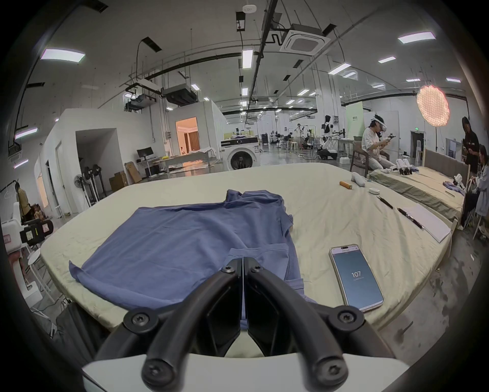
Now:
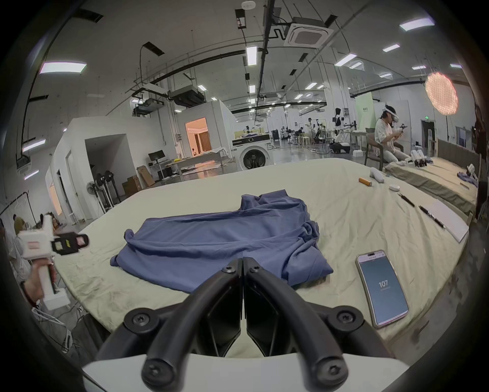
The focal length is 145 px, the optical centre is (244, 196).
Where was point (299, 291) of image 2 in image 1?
hidden
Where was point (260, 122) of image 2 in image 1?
[250, 125]
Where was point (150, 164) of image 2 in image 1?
[138, 161]
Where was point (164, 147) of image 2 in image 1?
[153, 145]
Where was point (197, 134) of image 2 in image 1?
[187, 133]
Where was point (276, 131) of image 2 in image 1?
[265, 135]
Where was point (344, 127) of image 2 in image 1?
[333, 134]
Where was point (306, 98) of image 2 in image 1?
[297, 104]
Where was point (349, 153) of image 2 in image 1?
[336, 159]
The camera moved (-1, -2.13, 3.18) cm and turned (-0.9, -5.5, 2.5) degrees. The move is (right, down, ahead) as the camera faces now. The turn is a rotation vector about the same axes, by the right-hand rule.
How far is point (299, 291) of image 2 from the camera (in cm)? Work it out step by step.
In image 1: hidden, so can't triangulate
Estimated depth ~ 20.3 cm
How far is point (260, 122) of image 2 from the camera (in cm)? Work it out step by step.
In image 1: (250, 125)
Lens distortion: too large to triangulate
Estimated depth ~ 751.1 cm
